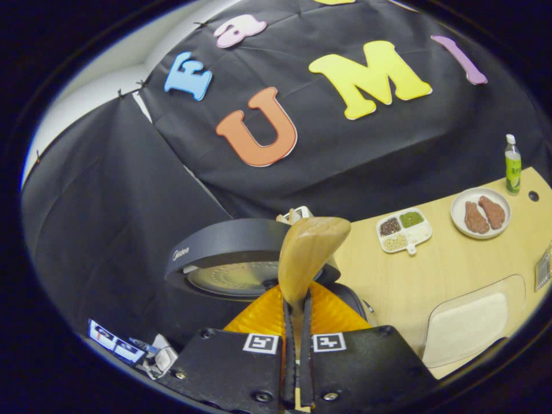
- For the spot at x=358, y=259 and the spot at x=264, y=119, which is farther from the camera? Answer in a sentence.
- Given the spot at x=358, y=259 and the spot at x=264, y=119, the farther one from the lens is the spot at x=264, y=119.
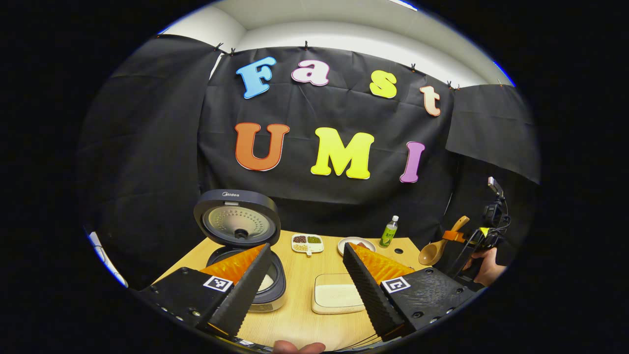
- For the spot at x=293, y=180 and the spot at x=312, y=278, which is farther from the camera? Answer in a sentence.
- Given the spot at x=293, y=180 and the spot at x=312, y=278, the farther one from the lens is the spot at x=293, y=180.
